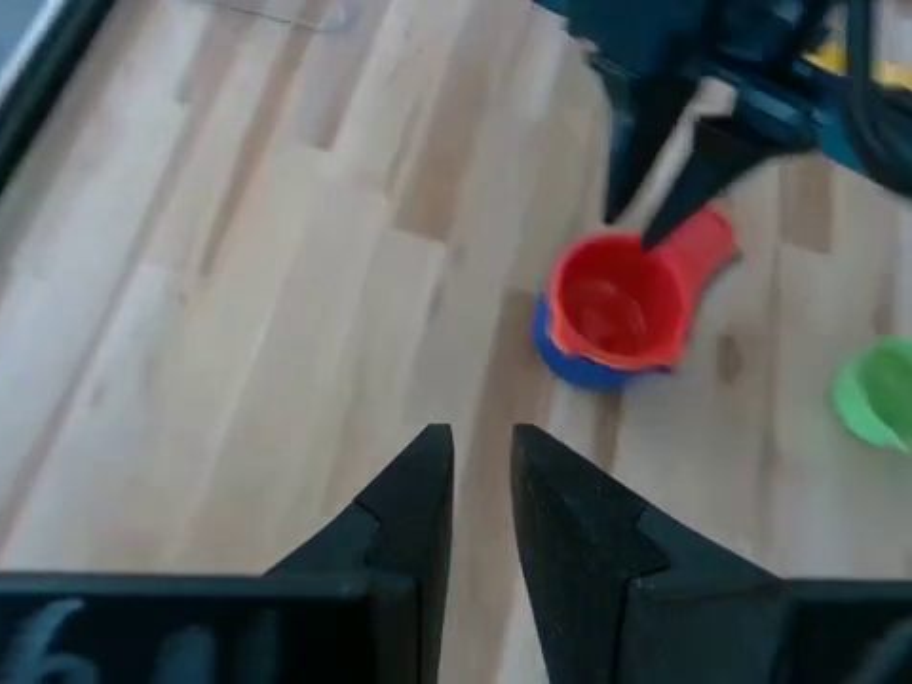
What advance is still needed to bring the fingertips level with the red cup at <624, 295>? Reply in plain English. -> 10.6 in from the fingertips.
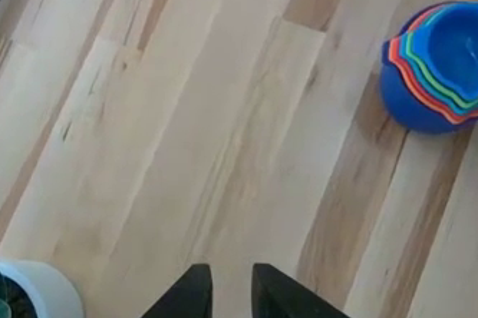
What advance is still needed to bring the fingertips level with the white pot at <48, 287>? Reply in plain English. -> 7.4 in from the fingertips.
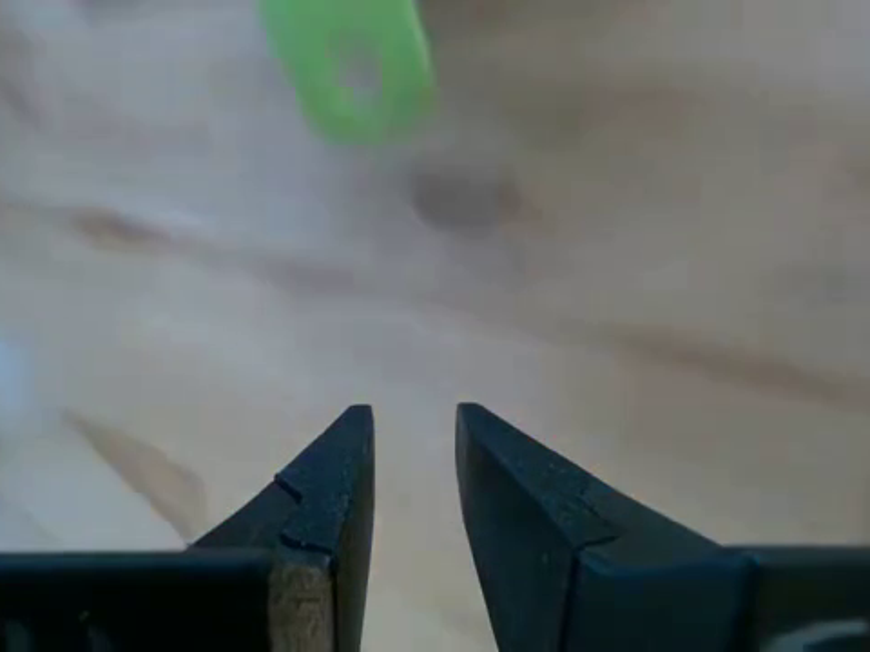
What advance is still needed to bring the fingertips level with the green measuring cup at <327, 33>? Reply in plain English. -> 1.1 in from the fingertips.
